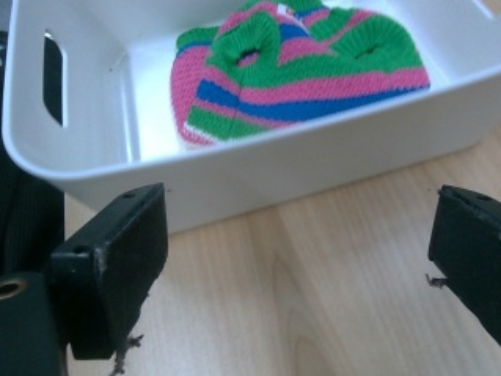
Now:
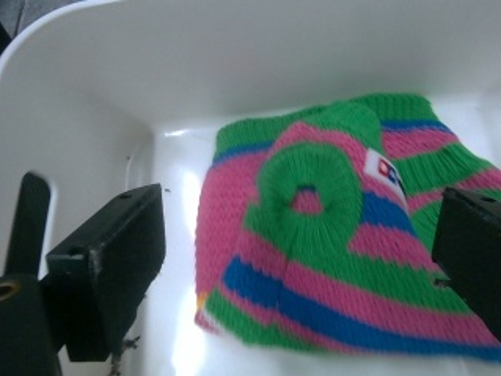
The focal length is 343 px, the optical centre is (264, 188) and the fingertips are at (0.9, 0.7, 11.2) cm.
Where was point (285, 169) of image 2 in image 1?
[229, 44]
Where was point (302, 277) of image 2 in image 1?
[252, 94]
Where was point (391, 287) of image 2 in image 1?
[311, 72]
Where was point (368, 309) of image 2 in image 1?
[299, 92]
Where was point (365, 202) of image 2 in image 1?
[281, 29]
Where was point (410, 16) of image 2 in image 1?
out of view
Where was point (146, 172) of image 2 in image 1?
[126, 77]
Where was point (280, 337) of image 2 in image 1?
[243, 127]
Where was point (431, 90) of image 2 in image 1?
out of view
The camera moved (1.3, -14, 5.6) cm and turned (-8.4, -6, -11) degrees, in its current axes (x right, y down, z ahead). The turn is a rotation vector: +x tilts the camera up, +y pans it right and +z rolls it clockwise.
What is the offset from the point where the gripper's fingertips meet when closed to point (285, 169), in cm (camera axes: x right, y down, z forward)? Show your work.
Same point in image 1: (229, 44)
Lens distortion: small
Corrected for the turn = (229, 44) rotated by (8.4, 6, 11) degrees = (299, -20)
Shift in y = -20 - 169 = -189 px
Pixels from centre = -20 - 188 = -208 px
Depth = (focal length × move down - pixels from centre × move ahead) / shift = (343 × (-14) - (-208) × 5.6) / (-189) = (-4802 - (-1164.8)) / (-189) = -3637.2 / (-189) = 19.2 cm
Right of the camera = (x - centre x) × depth / focal length = (285 - 264) × 19.2 / 343 = 1.2 cm
Down from the camera = (y - centre y) × depth / focal length = (169 - 188) × 19.2 / 343 = -1.1 cm
From the fingertips = (right, down, depth) - fingertips = (1.2, -1.1, 19.2) - (0.9, 0.7, 11.2) = (0.3, -1.8, 8.0) cm
Is that point where the fingertips would close? no
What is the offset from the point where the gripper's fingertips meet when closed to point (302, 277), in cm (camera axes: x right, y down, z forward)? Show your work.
Same point in image 1: (252, 94)
Lens distortion: small
Corrected for the turn = (252, 94) rotated by (8.4, 6, 11) degrees = (312, 40)
Shift in y = 40 - 277 = -237 px
Pixels from centre = 40 - 188 = -148 px
Depth = (focal length × move down - pixels from centre × move ahead) / shift = (343 × (-14) - (-148) × 5.6) / (-237) = (-4802 - (-828.8)) / (-237) = -3973.2 / (-237) = 16.8 cm
Right of the camera = (x - centre x) × depth / focal length = (302 - 264) × 16.8 / 343 = 1.9 cm
Down from the camera = (y - centre y) × depth / focal length = (277 - 188) × 16.8 / 343 = 4.4 cm
From the fingertips = (right, down, depth) - fingertips = (1.9, 4.4, 16.8) - (0.9, 0.7, 11.2) = (1.0, 3.7, 5.6) cm
Is that point where the fingertips would close? no
